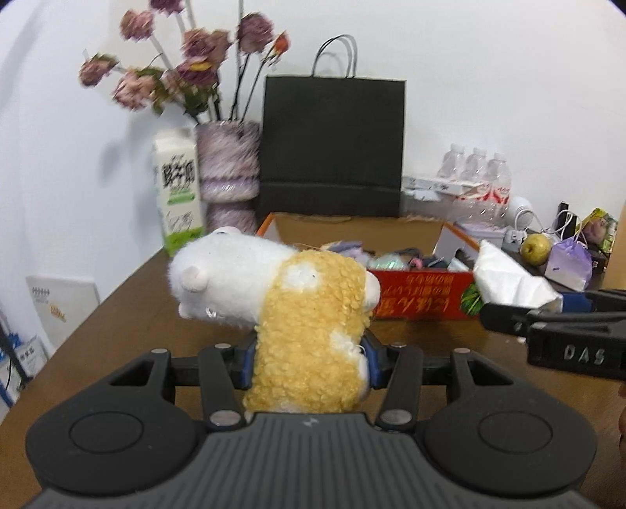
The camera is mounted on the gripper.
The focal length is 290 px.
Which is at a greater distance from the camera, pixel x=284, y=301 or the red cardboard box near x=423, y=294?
The red cardboard box near x=423, y=294
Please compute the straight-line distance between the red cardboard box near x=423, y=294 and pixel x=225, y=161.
Roughly 38.0 cm
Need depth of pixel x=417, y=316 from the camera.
Roughly 32.6 cm
